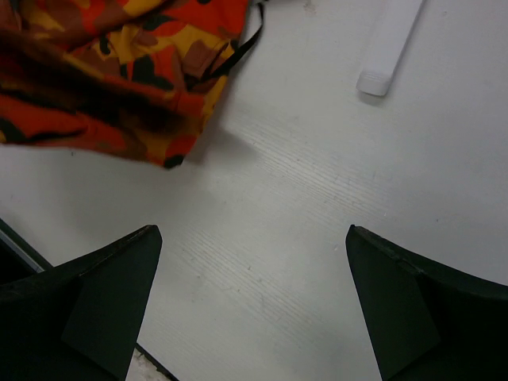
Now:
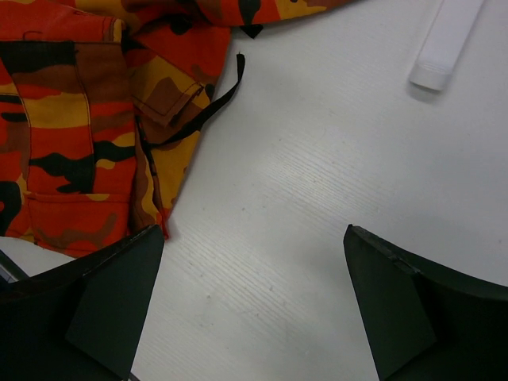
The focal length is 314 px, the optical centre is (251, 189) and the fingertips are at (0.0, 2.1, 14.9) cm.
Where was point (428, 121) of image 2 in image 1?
[374, 121]
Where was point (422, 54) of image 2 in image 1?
[366, 66]
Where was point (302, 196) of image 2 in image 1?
[272, 189]
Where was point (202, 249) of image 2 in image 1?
[192, 237]
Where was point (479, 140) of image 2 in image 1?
[417, 135]
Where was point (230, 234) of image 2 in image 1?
[215, 224]
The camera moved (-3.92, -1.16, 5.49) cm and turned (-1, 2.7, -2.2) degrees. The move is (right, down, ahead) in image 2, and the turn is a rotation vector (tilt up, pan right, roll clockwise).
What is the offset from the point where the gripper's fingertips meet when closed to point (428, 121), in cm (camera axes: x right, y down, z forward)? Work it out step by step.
Match in image 1: (374, 121)
Lens distortion: small
Corrected for the turn = (374, 121) rotated by (1, -2.7, 2.2) degrees = (360, 121)
Disparity in x = 360 - 428 = -68 px
Pixels from centre = 360 - 251 = 109 px
Depth = (focal length * move right - pixels from centre * move ahead) / disparity = (314 * (-3.92) - 109 * 5.49) / (-68) = (-1230.88 - 598.41) / (-68) = -1829.29 / (-68) = 26.9 cm
Right of the camera: about 15.4 cm
Down from the camera: about -5.9 cm
Offset = (right, down, depth) - fingertips = (15.4, -5.9, 26.9) - (0.0, 2.1, 14.9) = (15.4, -8.0, 12.0) cm
Between the fingers? no
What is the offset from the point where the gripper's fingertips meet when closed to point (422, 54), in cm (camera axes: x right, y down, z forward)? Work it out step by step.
Match in image 1: (366, 66)
Lens distortion: small
Corrected for the turn = (366, 66) rotated by (1, -2.7, 2.2) degrees = (355, 66)
Disparity in x = 355 - 422 = -67 px
Pixels from centre = 355 - 251 = 104 px
Depth = (focal length * move right - pixels from centre * move ahead) / disparity = (314 * (-3.92) - 104 * 5.49) / (-67) = (-1230.88 - 570.96) / (-67) = -1801.84 / (-67) = 26.9 cm
Right of the camera: about 14.9 cm
Down from the camera: about -11.7 cm
Offset = (right, down, depth) - fingertips = (14.9, -11.7, 26.9) - (0.0, 2.1, 14.9) = (14.9, -13.8, 12.0) cm
Between the fingers? no
